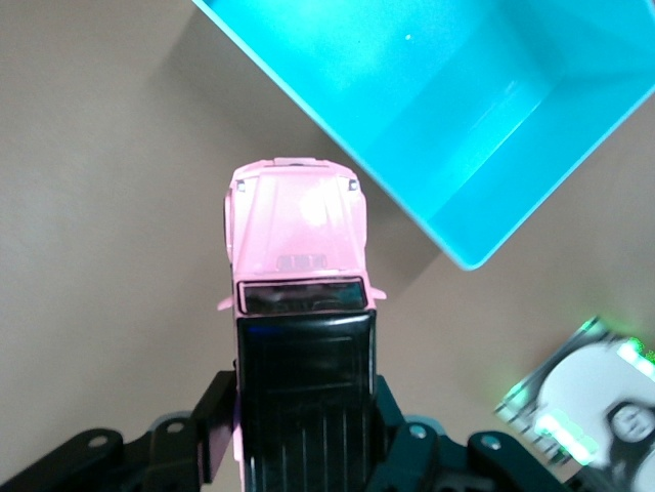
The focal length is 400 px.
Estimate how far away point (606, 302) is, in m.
0.480
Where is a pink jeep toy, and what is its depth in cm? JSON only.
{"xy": [297, 308], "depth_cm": 12.8}
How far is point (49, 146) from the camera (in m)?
0.318
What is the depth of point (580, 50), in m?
0.329
